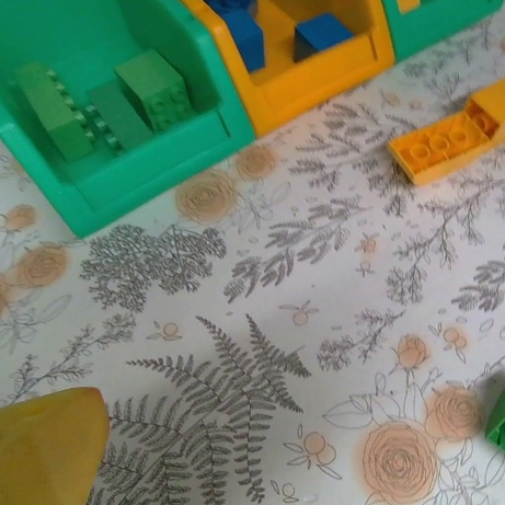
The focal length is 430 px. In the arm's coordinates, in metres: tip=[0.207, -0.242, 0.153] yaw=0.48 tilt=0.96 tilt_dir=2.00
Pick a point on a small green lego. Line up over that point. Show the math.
Small green lego: at (61, 119)
Going straight down, the gripper lands at: (301, 451)
Error right in the picture ≈ -0.150 m
Error up in the picture ≈ 0.184 m
Picture right, in the arm's axes = (cos(yaw), sin(yaw)) = (cos(0.48), sin(0.48)) = (0.887, 0.462)
Picture up, in the arm's axes = (-sin(yaw), cos(yaw)) = (-0.462, 0.887)
Move = error right * picture right + error up * picture up = -0.150 * (0.887, 0.462) + 0.184 * (-0.462, 0.887) = (-0.218, 0.094) m
New position = tip + move = (0.207, -0.242) + (-0.218, 0.094) = (-0.011, -0.148) m
Length of the move = sqrt((-0.218)^2 + 0.094^2) = 0.237 m
Lined up to begin with (within 0.02 m)? 0.237 >= 0.02, so no
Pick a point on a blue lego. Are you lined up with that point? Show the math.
Blue lego: at (322, 32)
Going straight down, the gripper lands at: (301, 451)
Error right in the picture ≈ 0.014 m
Error up in the picture ≈ 0.270 m
Picture right, in the arm's axes = (cos(yaw), sin(yaw)) = (cos(0.48), sin(0.48)) = (0.887, 0.462)
Picture up, in the arm's axes = (-sin(yaw), cos(yaw)) = (-0.462, 0.887)
Move = error right * picture right + error up * picture up = 0.014 * (0.887, 0.462) + 0.270 * (-0.462, 0.887) = (-0.112, 0.246) m
New position = tip + move = (0.207, -0.242) + (-0.112, 0.246) = (0.095, 0.004) m
Length of the move = sqrt((-0.112)^2 + 0.246^2) = 0.270 m
Lined up (within 0.02 m)? 0.270 >= 0.02, so no
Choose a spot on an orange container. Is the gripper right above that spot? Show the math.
Orange container: at (286, 89)
Going straight down, the gripper lands at: (301, 451)
Error right in the picture ≈ -0.011 m
Error up in the picture ≈ 0.206 m
Picture right, in the arm's axes = (cos(yaw), sin(yaw)) = (cos(0.48), sin(0.48)) = (0.887, 0.462)
Picture up, in the arm's axes = (-sin(yaw), cos(yaw)) = (-0.462, 0.887)
Move = error right * picture right + error up * picture up = -0.011 * (0.887, 0.462) + 0.206 * (-0.462, 0.887) = (-0.105, 0.178) m
New position = tip + move = (0.207, -0.242) + (-0.105, 0.178) = (0.102, -0.064) m
Length of the move = sqrt((-0.105)^2 + 0.178^2) = 0.207 m
Lined up (within 0.02 m)? 0.207 >= 0.02, so no
